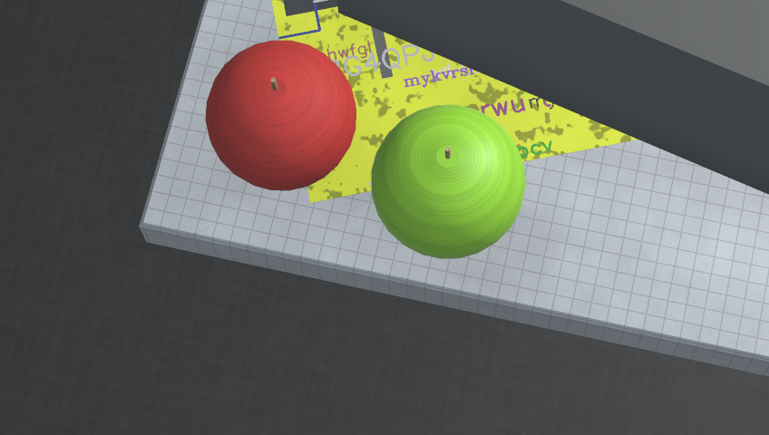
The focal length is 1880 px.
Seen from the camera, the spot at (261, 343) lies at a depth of 1785 mm.
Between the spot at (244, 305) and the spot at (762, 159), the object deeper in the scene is the spot at (244, 305).
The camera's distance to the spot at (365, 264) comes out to 948 mm.
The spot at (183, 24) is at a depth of 1897 mm.
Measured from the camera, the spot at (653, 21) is 983 mm away.
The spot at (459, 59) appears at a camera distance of 977 mm.
